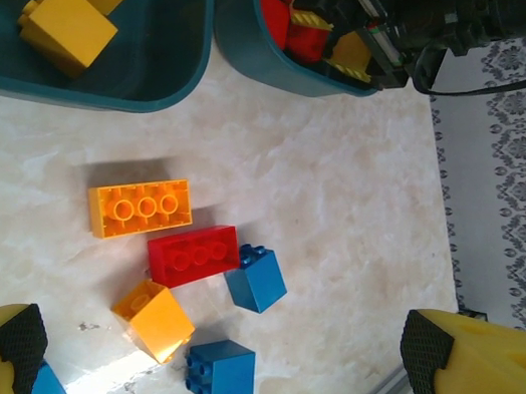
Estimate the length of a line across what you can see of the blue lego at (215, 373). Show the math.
Actual size ≈ 5.0 cm
Opposite edges: (187, 373), (254, 373)
Apparent size = 254 − 187 = 67 px
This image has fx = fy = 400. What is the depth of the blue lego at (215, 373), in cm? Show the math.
Distance = focal length × actual size / apparent size = 400 × 5.0 / 67 = 29.9 cm
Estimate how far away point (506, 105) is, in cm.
52.6
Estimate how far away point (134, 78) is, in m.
0.273
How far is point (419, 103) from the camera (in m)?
0.508
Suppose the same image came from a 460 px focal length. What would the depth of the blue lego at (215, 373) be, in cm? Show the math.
Distance = focal length × actual size / apparent size = 460 × 5.0 / 67 = 34.3 cm
